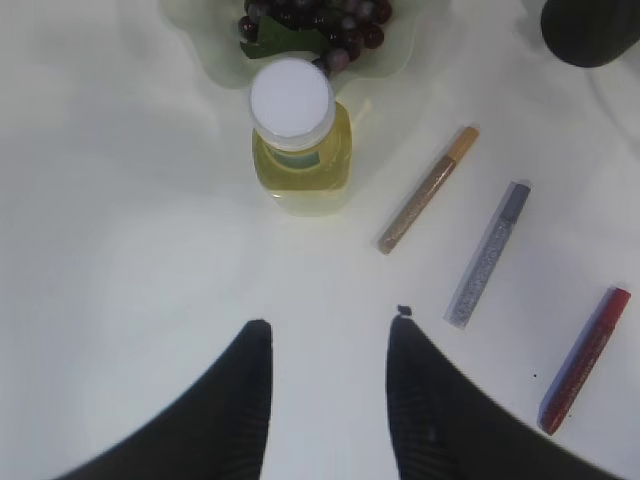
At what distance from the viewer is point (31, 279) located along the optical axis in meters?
0.426

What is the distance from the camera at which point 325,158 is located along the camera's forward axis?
0.903ft

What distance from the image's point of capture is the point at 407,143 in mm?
428

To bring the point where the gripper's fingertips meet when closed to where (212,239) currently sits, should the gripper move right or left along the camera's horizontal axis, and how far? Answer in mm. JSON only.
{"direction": "left", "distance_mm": 96}

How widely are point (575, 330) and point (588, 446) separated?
9.2 centimetres

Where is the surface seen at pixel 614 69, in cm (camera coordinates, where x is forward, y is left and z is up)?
(43.0, -25.4, 13.3)

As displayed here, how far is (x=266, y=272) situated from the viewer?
42.0cm

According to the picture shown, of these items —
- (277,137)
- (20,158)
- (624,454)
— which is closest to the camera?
(277,137)

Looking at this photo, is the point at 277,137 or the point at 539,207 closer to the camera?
the point at 277,137

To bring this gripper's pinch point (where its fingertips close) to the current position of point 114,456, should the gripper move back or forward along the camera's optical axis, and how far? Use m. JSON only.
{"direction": "back", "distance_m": 0.054}

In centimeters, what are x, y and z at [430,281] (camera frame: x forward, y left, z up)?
(41.4, -9.2, -4.9)

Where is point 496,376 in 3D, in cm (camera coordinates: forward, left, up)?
(40.5, -14.3, -12.5)

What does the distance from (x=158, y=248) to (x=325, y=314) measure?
0.507 feet

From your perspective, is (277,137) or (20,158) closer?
(277,137)

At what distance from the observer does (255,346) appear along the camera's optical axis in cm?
10.1

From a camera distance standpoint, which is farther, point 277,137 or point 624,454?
point 624,454

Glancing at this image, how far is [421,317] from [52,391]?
0.314 metres

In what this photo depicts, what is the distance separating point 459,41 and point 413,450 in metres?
0.413

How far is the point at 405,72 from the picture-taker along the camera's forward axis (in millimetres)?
436

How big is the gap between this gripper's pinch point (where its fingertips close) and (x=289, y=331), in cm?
30.0

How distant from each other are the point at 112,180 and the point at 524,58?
14.79 inches

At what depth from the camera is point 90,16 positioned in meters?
0.450

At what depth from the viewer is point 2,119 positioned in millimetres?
442

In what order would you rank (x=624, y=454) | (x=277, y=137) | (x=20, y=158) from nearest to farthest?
1. (x=277, y=137)
2. (x=624, y=454)
3. (x=20, y=158)

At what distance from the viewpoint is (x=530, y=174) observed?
42.2 cm

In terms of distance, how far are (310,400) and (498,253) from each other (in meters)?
0.196

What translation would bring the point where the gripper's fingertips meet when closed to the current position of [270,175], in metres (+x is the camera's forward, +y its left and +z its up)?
(0.174, 0.032, 0.061)
